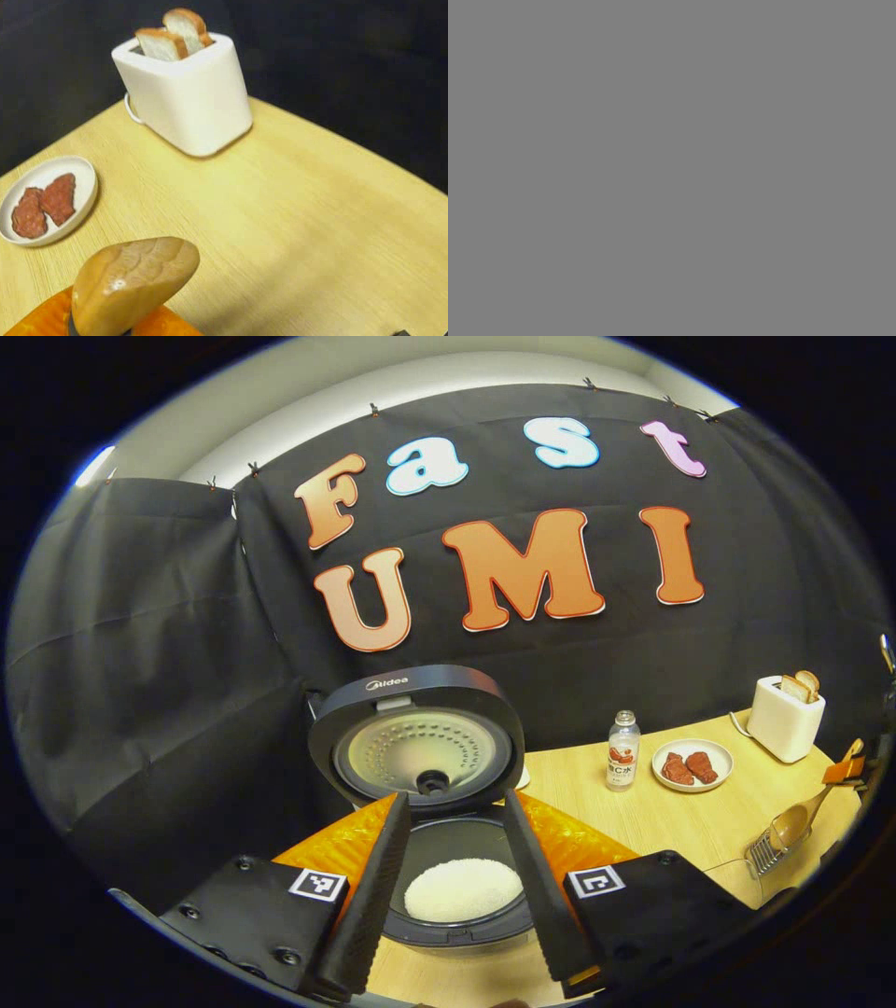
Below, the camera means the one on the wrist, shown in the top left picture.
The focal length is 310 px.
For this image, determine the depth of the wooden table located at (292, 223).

13.1 in.

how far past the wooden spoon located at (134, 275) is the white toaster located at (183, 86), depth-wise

10.4 in.

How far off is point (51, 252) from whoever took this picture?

14.0 in.

